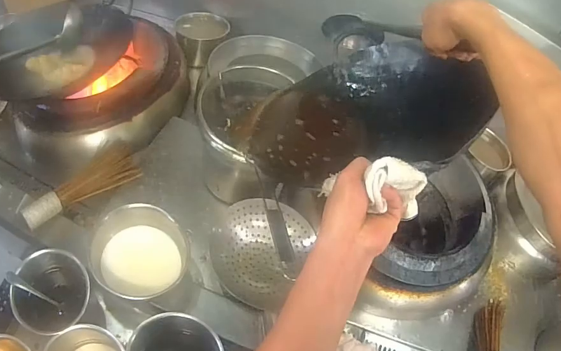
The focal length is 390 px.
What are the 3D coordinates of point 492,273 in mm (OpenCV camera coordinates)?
(562, 255, 907)

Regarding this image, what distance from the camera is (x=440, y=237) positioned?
96.5 cm

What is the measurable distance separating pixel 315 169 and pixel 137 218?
12.88 inches

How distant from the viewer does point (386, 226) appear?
0.389m

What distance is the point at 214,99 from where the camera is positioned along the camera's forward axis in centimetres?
77.5

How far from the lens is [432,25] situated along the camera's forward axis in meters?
0.369

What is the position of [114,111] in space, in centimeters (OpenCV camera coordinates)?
(-40.0, -15.8, 87.4)

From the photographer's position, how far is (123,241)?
2.412 ft

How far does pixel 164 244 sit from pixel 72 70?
0.521m

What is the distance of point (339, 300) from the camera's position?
1.189 ft

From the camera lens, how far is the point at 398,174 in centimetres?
37.6

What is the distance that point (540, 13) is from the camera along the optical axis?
876mm

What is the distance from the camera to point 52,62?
2.773ft

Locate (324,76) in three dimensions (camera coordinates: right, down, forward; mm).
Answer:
(92, -215, 821)

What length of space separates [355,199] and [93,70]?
2.608ft

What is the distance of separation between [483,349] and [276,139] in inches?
25.66

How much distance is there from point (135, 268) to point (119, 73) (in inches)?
26.29
